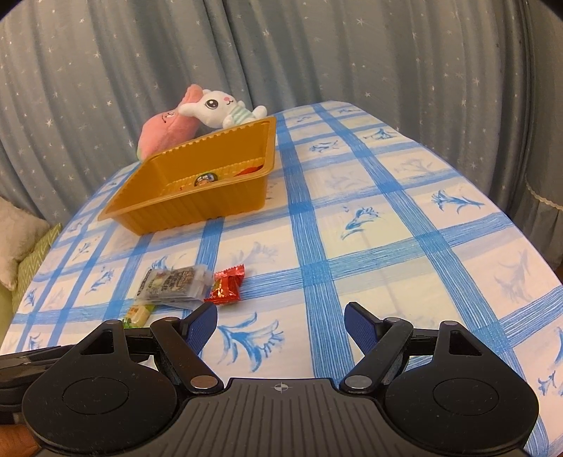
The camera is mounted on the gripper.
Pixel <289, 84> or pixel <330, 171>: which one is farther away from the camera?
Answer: Pixel <289, 84>
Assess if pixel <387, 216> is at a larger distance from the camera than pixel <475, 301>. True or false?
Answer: True
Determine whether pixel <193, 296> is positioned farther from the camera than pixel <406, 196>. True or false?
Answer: False
